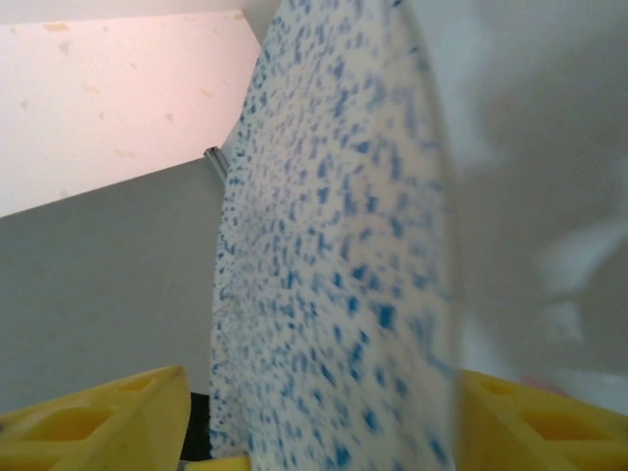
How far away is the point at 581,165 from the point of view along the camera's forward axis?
1.233ft

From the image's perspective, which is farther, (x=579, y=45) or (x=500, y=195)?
(x=500, y=195)

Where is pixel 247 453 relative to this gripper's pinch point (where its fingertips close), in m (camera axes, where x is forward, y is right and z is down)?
(0.084, -0.031, 0.063)

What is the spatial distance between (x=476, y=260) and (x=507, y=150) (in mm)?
154

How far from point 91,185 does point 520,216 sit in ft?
5.493

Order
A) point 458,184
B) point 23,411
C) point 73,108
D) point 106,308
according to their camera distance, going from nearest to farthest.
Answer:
1. point 23,411
2. point 458,184
3. point 106,308
4. point 73,108

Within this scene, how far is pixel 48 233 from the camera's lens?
68.4cm

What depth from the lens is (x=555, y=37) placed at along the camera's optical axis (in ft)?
1.133

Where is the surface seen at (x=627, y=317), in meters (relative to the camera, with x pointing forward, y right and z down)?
(0.408, 0.334, 0.084)

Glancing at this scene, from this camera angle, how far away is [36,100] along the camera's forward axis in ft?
5.170

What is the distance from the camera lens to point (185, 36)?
80.75 inches

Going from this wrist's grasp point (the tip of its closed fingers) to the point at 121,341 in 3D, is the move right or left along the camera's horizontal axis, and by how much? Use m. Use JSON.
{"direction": "left", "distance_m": 0.357}

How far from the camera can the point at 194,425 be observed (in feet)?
0.807

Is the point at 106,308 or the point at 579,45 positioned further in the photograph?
the point at 106,308

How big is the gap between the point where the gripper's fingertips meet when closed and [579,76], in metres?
0.394

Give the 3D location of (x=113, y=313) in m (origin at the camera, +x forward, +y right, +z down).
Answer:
(0.713, -0.373, 0.139)

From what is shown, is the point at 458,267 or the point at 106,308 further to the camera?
the point at 106,308

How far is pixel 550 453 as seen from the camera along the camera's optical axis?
0.056m

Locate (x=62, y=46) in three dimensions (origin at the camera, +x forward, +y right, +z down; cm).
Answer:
(168.6, -110.9, -84.7)

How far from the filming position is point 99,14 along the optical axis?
1780mm

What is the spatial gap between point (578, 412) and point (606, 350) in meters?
0.479

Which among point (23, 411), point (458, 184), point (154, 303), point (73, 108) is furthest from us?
point (73, 108)

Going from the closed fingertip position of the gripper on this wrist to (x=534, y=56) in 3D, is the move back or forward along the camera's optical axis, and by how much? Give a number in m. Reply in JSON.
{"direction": "forward", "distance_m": 0.270}

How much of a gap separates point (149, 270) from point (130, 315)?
94 mm

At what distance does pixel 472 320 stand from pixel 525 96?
1.032 feet

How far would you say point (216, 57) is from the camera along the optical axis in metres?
2.128

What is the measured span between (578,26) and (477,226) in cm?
22.8
